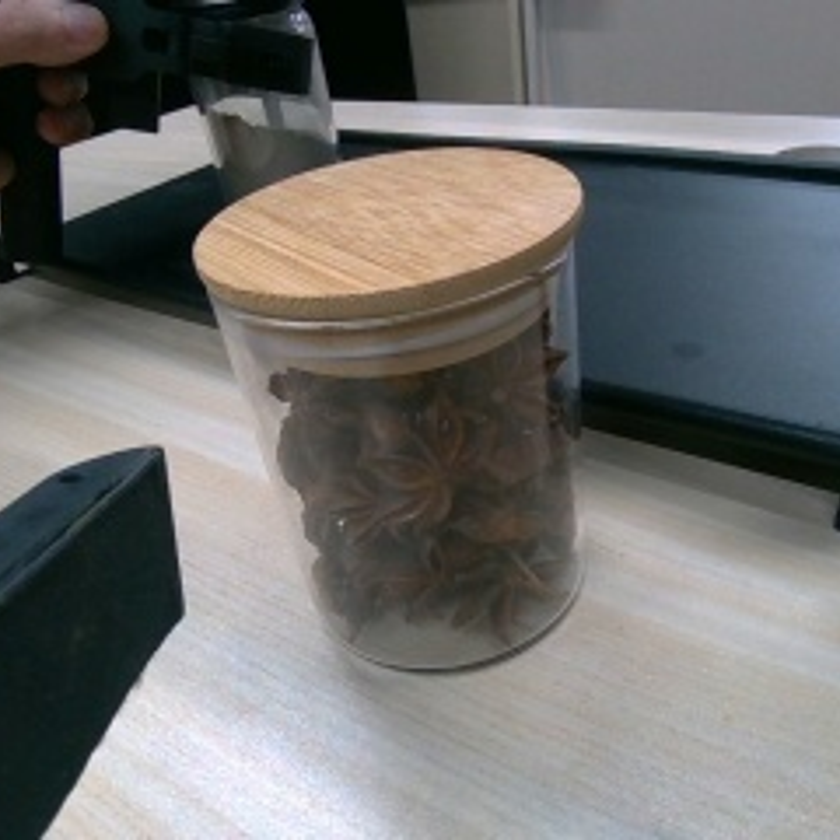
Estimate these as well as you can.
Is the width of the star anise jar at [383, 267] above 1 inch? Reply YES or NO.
YES.
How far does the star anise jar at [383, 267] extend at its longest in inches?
4.1 inches.
